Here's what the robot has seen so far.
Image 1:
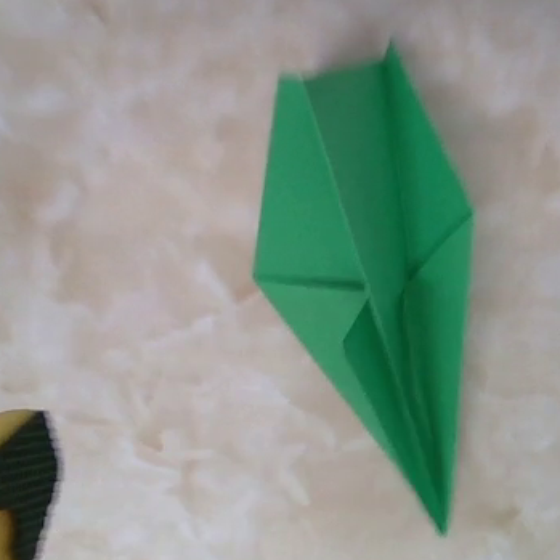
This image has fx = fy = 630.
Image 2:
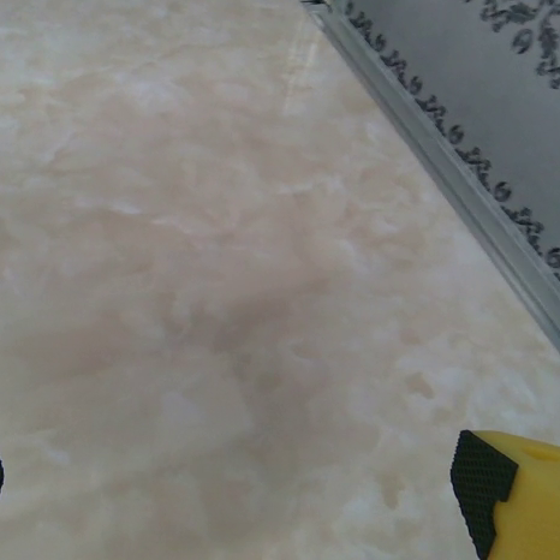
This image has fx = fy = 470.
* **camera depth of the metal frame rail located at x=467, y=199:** 28.4 cm
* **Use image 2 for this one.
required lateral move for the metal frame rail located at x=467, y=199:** Right
